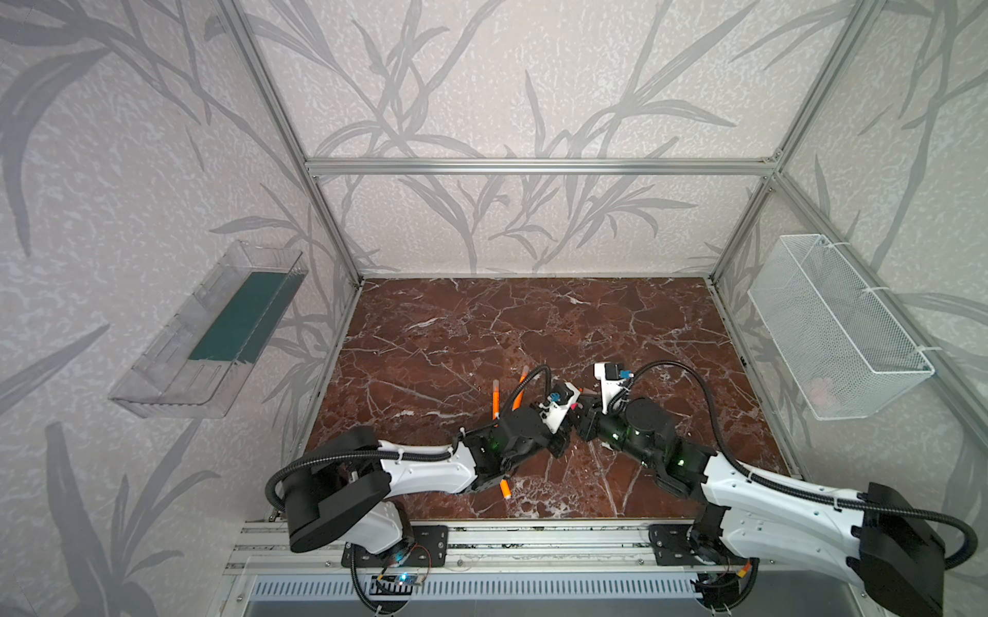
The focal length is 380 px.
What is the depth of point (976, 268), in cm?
56.9
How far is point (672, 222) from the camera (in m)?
1.136
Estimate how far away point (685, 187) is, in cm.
104.4
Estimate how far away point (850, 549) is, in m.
0.447
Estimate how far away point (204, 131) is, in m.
0.686
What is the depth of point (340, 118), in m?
0.890
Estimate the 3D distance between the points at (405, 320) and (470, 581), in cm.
68.1
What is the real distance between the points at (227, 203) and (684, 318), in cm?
115.8
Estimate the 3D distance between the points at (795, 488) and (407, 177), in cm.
102.1
